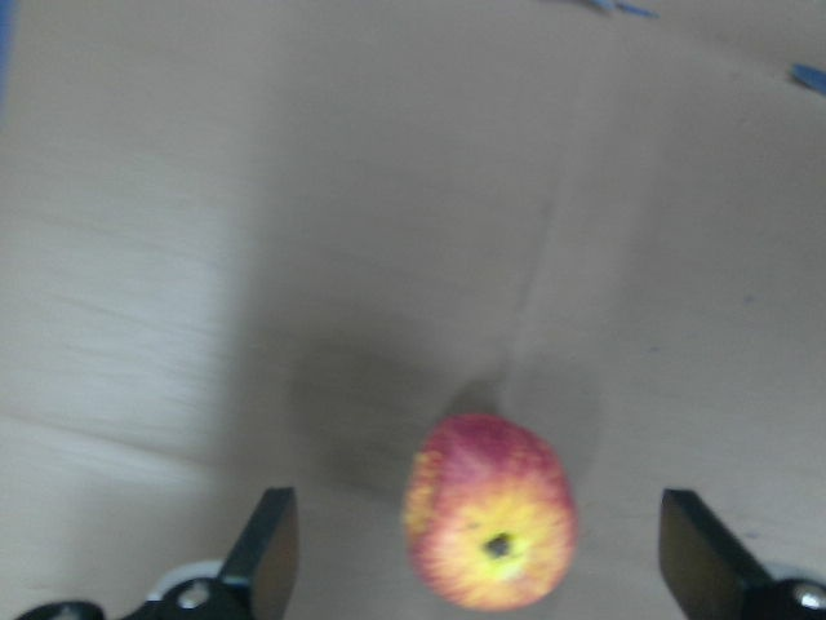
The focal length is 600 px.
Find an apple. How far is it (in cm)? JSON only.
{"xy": [488, 503], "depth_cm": 21.3}
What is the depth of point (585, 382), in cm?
27.0
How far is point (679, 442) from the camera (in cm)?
27.5
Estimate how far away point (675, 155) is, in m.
0.26
